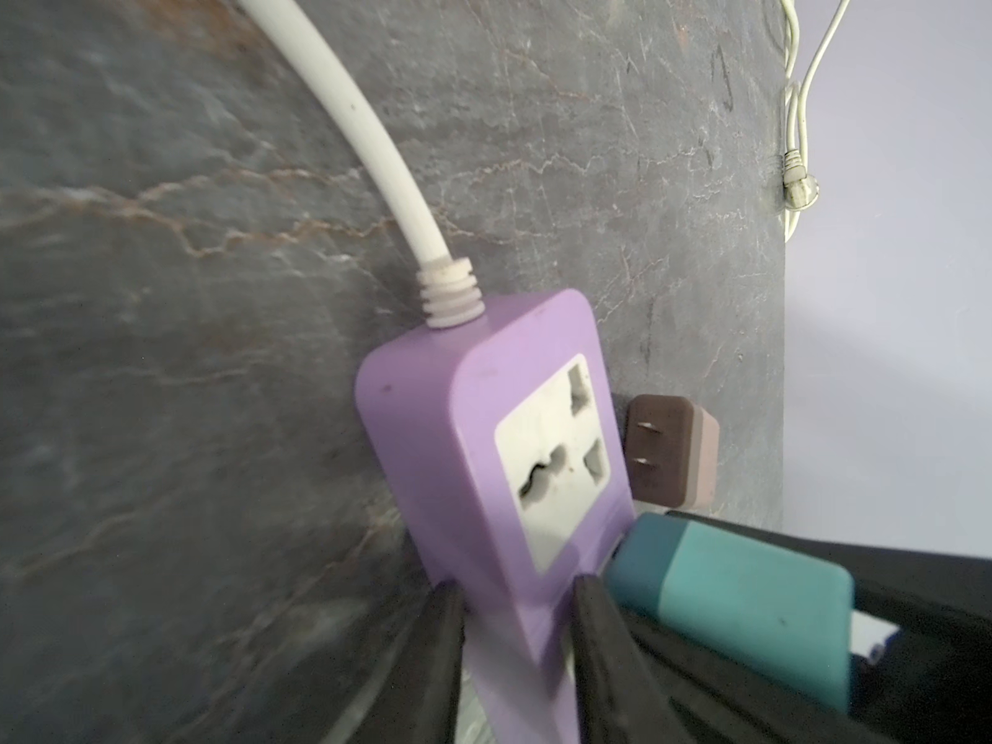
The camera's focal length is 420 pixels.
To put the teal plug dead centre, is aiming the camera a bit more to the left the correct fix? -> No
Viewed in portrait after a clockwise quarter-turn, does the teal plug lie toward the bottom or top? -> Bottom
